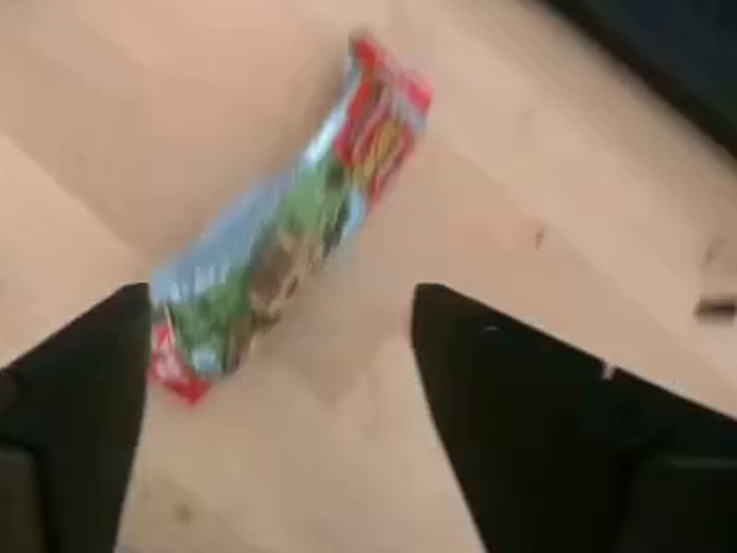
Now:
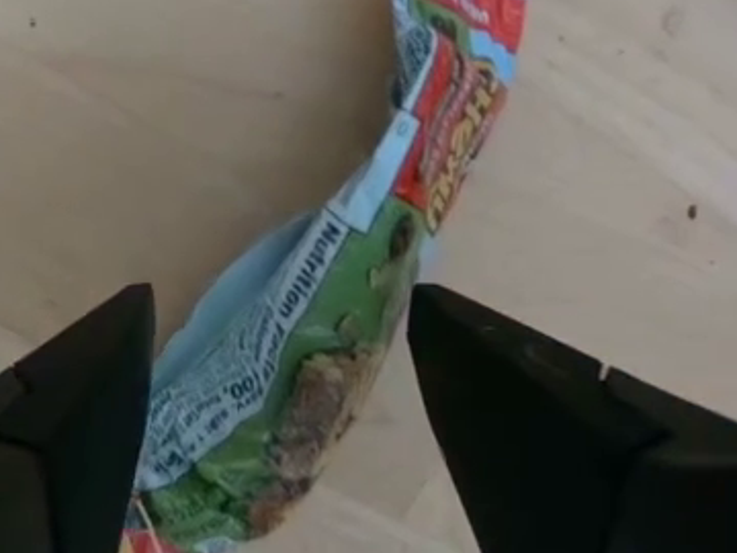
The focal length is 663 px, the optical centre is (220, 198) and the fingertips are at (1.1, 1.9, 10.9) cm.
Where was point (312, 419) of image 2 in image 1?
[272, 265]
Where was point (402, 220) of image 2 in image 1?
[337, 168]
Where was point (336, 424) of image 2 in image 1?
[287, 281]
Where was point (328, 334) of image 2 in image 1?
[286, 222]
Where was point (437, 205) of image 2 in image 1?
[365, 175]
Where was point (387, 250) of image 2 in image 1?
[326, 180]
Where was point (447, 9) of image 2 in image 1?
[380, 74]
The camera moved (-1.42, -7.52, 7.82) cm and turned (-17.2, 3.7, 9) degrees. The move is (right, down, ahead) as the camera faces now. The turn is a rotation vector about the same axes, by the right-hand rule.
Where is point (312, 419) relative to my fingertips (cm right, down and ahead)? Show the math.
Match in image 1: (272, 265)
Lens distortion: small
With the camera's turn undone = (272, 265) rotated by (17.2, -3.7, -9) degrees = (224, 59)
Disparity in y = 59 - 419 = -360 px
Pixels from centre = 59 - 198 = -139 px
Depth = (focal length · move down - pixels from centre · move ahead) / disparity = (663 · (-7.52) - (-139) · 7.82) / (-360) = (-4985.76 - (-1086.98)) / (-360) = -3898.78 / (-360) = 10.8 cm
Right of the camera = (x - centre x) · depth / focal length = (312 - 220) · 10.8 / 663 = 1.5 cm
Down from the camera = (y - centre y) · depth / focal length = (419 - 198) · 10.8 / 663 = 3.6 cm
Offset = (right, down, depth) - fingertips = (1.5, 3.6, 10.8) - (1.1, 1.9, 10.9) = (0.4, 1.7, -0.1) cm
Between the fingers? maybe
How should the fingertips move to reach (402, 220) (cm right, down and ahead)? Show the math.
Match in image 1: (337, 168)
Lens distortion: small
With the camera's turn undone = (337, 168) rotated by (17.2, -3.7, -9) degrees = (277, -55)
Disparity in y = -55 - 220 = -275 px
Pixels from centre = -55 - 198 = -253 px
Depth = (focal length · move down - pixels from centre · move ahead) / disparity = (663 · (-7.52) - (-253) · 7.82) / (-275) = (-4985.76 - (-1978.46)) / (-275) = -3007.3 / (-275) = 10.9 cm
Right of the camera = (x - centre x) · depth / focal length = (402 - 220) · 10.9 / 663 = 3.0 cm
Down from the camera = (y - centre y) · depth / focal length = (220 - 198) · 10.9 / 663 = 0.4 cm
Offset = (right, down, depth) - fingertips = (3.0, 0.4, 10.9) - (1.1, 1.9, 10.9) = (1.9, -1.5, 0.0) cm
Between the fingers? maybe
